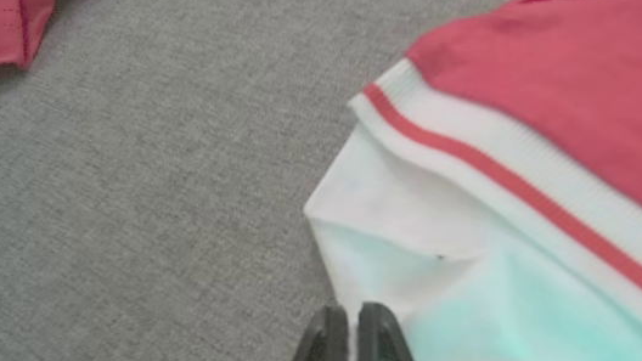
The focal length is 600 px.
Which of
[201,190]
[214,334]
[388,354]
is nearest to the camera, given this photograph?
[388,354]

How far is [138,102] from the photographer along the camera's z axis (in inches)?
6.73

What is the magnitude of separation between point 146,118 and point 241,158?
0.115 ft

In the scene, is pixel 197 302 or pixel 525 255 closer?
pixel 525 255

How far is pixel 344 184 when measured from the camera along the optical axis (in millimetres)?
130

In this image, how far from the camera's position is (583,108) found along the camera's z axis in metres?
0.115

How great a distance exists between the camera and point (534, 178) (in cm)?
11.0

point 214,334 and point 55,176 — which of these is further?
point 55,176

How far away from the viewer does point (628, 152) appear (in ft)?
0.348

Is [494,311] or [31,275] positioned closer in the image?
[494,311]

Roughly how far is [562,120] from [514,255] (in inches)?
1.16

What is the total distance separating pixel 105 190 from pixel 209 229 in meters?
0.035

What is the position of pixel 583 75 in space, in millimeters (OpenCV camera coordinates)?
(52, -20, 120)

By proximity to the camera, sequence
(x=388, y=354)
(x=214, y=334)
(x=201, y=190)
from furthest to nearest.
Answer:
(x=201, y=190) > (x=214, y=334) > (x=388, y=354)

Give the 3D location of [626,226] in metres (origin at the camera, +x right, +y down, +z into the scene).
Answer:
(0.051, 0.008, 0.099)

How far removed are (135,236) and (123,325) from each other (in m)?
0.023

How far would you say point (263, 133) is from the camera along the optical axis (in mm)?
149

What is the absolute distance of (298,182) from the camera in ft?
0.445

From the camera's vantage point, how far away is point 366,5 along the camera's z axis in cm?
17.0

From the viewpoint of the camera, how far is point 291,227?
128 millimetres

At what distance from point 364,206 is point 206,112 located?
58mm

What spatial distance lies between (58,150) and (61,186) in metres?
0.014

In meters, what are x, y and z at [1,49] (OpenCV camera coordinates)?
(-0.097, -0.039, 0.194)
